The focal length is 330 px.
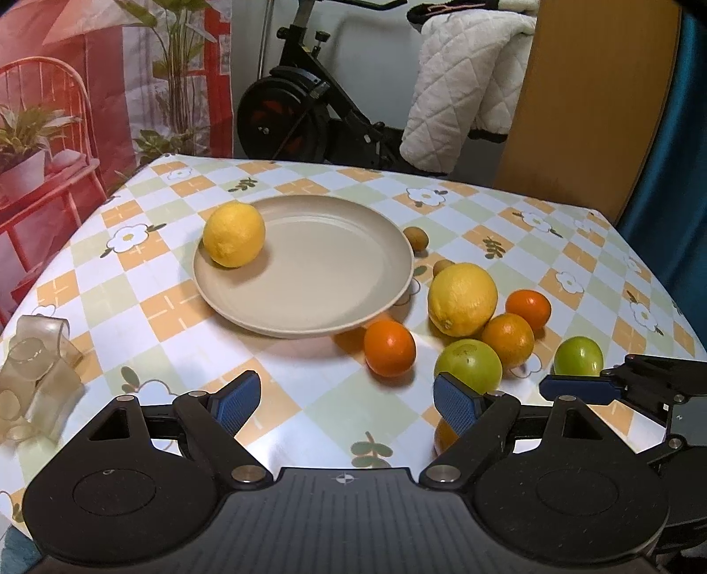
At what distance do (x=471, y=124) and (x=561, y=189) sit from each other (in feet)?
0.962

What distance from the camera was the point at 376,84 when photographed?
1.162 metres

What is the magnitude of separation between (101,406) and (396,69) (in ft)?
4.577

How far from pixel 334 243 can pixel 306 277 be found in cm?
5.5

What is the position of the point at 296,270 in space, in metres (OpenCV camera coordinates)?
(-0.044, -0.026, 0.295)

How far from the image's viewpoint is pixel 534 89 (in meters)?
0.485

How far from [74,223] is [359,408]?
2.863ft

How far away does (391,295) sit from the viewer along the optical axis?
26.0 cm

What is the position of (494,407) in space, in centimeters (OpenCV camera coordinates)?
(4.6, 3.4, 9.2)

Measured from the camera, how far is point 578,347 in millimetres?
213

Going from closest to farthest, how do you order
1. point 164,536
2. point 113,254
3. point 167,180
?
point 164,536, point 113,254, point 167,180

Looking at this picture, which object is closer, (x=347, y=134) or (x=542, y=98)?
(x=542, y=98)

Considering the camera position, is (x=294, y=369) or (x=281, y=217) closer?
(x=294, y=369)

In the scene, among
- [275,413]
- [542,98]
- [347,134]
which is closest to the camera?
[275,413]

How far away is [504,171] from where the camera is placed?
63.5 centimetres

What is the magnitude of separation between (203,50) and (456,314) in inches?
40.25

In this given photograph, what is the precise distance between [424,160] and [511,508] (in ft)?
2.875

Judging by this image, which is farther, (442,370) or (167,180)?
(167,180)

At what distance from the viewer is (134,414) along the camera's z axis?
0.077 m

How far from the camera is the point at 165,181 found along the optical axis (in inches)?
16.56

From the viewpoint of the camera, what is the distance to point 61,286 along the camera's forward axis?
0.254 metres

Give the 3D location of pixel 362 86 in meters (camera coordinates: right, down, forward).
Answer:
(0.074, -0.905, 1.196)

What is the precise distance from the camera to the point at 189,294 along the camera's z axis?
26.8 cm
